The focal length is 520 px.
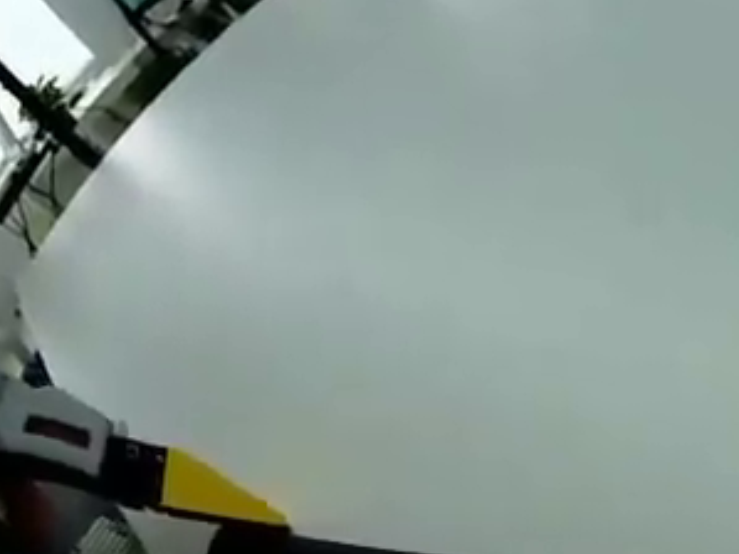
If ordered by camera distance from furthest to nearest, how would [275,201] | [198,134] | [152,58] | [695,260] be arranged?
1. [152,58]
2. [198,134]
3. [275,201]
4. [695,260]

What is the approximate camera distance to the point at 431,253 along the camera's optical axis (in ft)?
0.71

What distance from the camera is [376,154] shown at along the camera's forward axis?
290 millimetres

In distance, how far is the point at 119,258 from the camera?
1.453 feet

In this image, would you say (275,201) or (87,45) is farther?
(87,45)

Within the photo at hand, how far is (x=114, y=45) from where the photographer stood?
2709 millimetres

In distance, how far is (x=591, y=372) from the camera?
5.80 inches

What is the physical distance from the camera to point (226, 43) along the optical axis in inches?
31.59

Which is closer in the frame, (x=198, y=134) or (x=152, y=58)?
(x=198, y=134)

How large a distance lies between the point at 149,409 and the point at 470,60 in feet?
0.92

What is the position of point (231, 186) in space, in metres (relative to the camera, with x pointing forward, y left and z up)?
(0.380, 0.105, 0.069)

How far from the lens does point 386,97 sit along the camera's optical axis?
33.1cm

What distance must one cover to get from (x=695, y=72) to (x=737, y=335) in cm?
14.6

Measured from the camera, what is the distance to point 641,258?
0.16 m

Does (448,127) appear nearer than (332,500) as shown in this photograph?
No

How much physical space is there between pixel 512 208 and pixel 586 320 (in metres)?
0.07

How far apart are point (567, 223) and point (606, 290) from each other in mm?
36

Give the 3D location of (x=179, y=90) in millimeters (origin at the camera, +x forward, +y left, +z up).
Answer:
(763, 312, 301)

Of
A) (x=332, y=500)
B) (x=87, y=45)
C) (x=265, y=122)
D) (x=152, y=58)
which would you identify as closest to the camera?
(x=332, y=500)

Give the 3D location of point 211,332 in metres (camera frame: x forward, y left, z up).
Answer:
(0.276, 0.087, -0.028)

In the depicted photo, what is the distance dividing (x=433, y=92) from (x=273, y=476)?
9.13 inches

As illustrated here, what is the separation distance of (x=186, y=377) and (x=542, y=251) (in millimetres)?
192

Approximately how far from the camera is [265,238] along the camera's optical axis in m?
0.30
